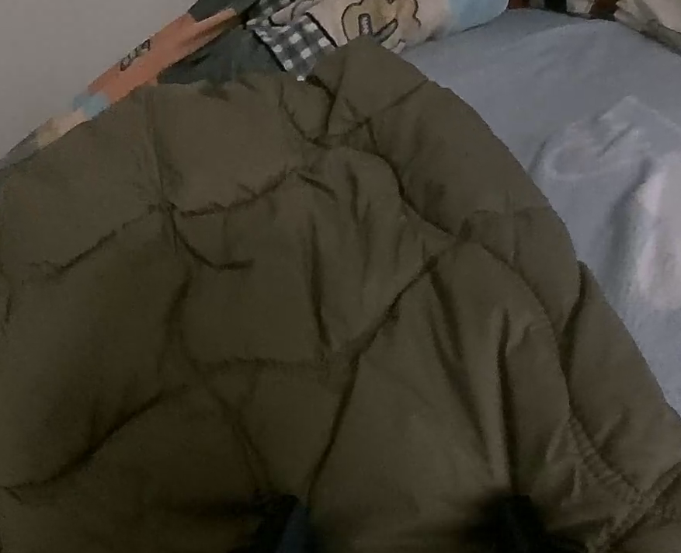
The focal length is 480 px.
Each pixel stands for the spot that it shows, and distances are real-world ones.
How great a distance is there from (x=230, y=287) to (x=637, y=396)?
12.7 centimetres

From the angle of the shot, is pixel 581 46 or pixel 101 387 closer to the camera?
pixel 101 387

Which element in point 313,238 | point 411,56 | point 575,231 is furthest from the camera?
point 411,56

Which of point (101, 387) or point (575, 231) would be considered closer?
point (101, 387)

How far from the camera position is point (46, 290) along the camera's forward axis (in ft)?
0.54

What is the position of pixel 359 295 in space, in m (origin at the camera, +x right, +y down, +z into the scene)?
(0.006, 0.006, 0.143)

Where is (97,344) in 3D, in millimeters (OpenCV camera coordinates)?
(-85, 19, 151)

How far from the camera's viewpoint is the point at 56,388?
0.465 feet

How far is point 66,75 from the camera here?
2.636 feet

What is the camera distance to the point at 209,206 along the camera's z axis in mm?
182

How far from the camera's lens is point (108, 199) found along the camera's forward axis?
18.6 cm

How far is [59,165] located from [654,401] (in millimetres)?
246

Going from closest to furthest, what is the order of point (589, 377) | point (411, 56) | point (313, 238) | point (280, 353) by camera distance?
point (589, 377), point (280, 353), point (313, 238), point (411, 56)

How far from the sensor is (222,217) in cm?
17.8

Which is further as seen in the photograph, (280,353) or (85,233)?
(85,233)

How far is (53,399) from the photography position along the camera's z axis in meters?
0.14

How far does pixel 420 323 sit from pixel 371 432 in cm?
3.4

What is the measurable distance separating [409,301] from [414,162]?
0.06m

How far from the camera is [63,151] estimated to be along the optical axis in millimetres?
196

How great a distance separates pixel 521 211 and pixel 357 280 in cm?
5.7

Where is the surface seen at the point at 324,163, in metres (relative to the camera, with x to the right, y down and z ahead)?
(-0.007, -0.045, 0.188)

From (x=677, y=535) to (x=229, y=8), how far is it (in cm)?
64.6

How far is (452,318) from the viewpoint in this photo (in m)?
0.13
